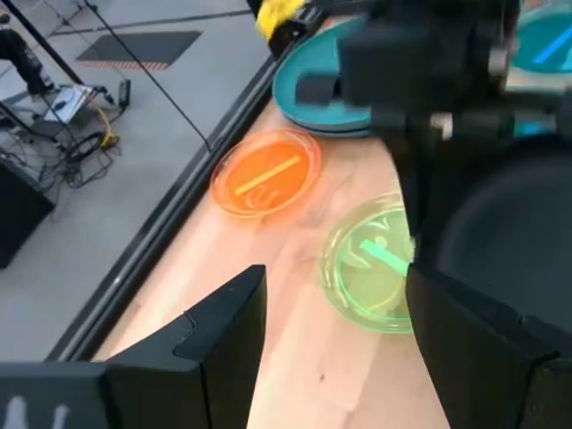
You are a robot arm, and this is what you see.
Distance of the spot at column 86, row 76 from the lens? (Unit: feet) Approximately 11 feet.
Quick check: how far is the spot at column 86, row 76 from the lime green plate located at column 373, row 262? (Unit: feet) Approximately 12 feet.
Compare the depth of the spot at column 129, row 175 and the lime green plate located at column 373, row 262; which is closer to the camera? The lime green plate located at column 373, row 262.
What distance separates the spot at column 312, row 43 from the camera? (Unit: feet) Approximately 2 feet.
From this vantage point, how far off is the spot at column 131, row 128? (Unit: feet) Approximately 8 feet.
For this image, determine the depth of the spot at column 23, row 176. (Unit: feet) Approximately 7 feet.
